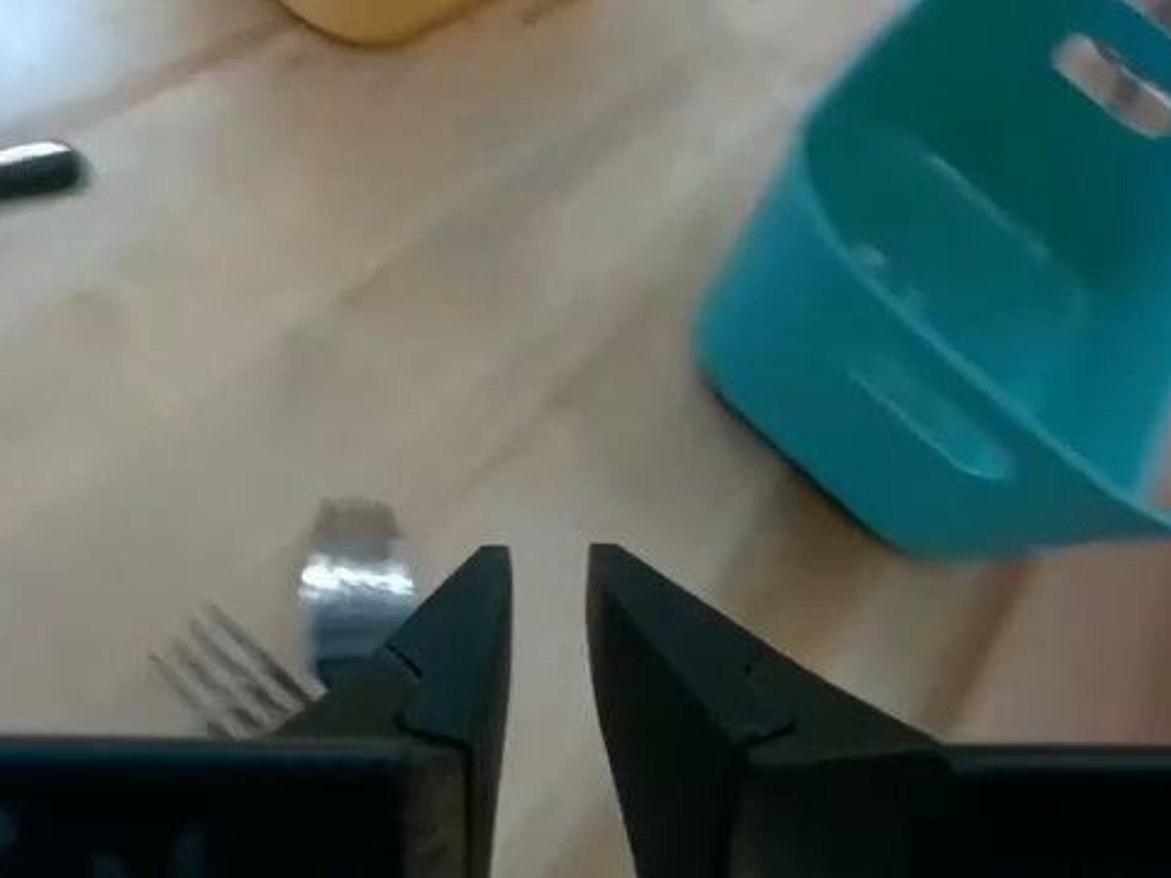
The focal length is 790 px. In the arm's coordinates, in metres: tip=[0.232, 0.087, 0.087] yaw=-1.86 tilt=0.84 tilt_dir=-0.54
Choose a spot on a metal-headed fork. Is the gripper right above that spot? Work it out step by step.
Metal-headed fork: pixel (357, 591)
Going straight down, the gripper lands at: (423, 693)
Error right in the picture ≈ -0.018 m
Error up in the picture ≈ 0.023 m
Picture right, in the arm's axes = (cos(yaw), sin(yaw)) = (cos(-1.86), sin(-1.86)) = (-0.285, -0.958)
Picture up, in the arm's axes = (-sin(yaw), cos(yaw)) = (0.958, -0.285)
Move = error right × picture right + error up × picture up = -0.018 × (-0.285, -0.958) + 0.023 × (0.958, -0.285) = (0.027, 0.011) m
Goal = tip + move = (0.232, 0.087) + (0.027, 0.011) = (0.259, 0.098) m
Length of the move = √(0.027² + 0.011²) = 0.029 m
Lined up (within 0.02 m)? 0.029 ≥ 0.02, so no
